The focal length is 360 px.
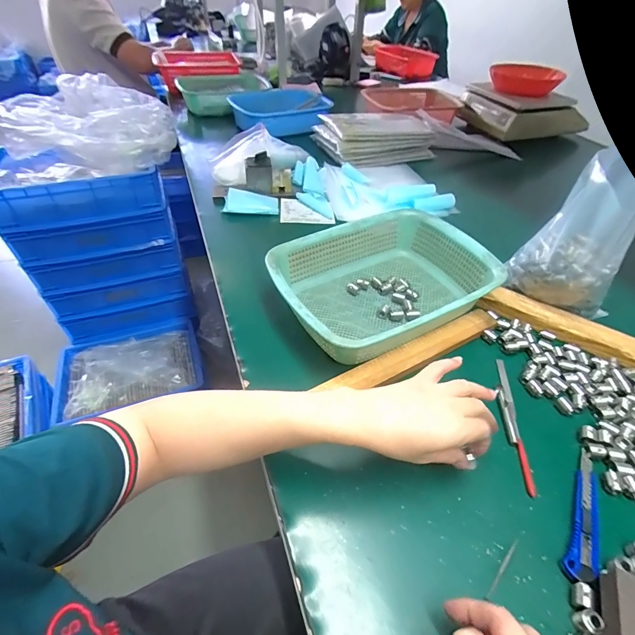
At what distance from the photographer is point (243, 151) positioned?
2.576 feet

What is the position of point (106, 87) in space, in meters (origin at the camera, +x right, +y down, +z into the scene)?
(-0.569, -0.619, 0.974)

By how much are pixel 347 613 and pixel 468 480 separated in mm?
169

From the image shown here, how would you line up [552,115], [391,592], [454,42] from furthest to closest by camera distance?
[454,42], [552,115], [391,592]

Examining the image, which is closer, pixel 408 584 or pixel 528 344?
pixel 408 584

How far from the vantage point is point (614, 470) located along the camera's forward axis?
37.6 centimetres

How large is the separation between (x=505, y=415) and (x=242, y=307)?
0.625 m

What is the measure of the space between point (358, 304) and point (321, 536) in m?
0.321

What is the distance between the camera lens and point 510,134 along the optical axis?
102.5 cm

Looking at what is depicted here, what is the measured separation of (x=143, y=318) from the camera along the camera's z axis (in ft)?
3.955

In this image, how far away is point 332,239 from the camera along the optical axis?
0.567 metres

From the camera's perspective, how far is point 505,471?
1.248 ft

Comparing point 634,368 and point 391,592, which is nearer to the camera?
point 391,592

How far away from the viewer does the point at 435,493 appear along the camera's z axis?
1.191 ft

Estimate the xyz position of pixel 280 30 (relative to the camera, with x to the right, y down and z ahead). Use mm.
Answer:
(-133, -1038, 1307)

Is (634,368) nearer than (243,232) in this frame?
Yes

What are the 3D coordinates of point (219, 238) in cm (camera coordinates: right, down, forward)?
(-21.2, -17.0, 78.3)

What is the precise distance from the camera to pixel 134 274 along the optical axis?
109.7 cm

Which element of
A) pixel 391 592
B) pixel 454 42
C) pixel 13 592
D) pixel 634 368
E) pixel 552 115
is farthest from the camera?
pixel 454 42

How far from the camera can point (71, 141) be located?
32.04 inches

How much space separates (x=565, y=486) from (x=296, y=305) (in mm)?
342

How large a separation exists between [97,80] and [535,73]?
1.252 metres

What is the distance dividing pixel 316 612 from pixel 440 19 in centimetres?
220.8
